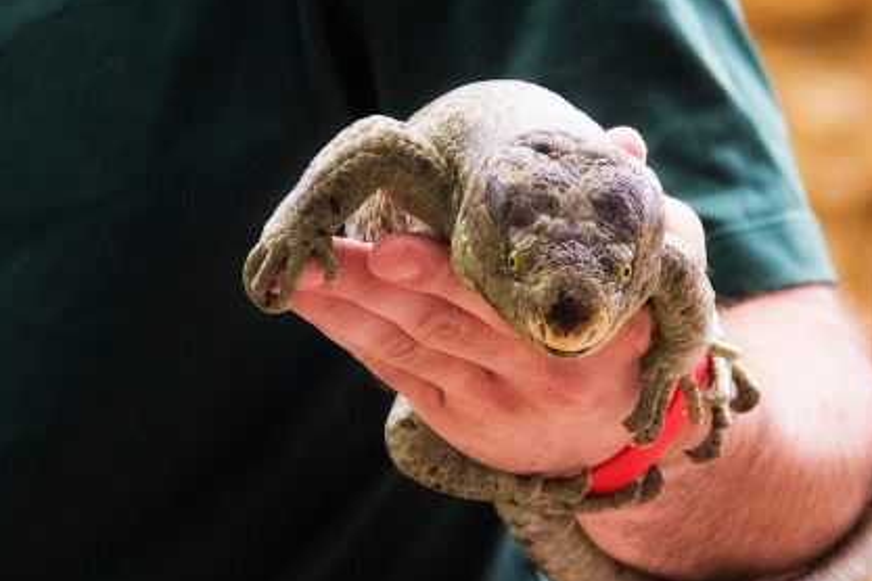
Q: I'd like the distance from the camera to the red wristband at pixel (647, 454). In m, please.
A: 0.607 m
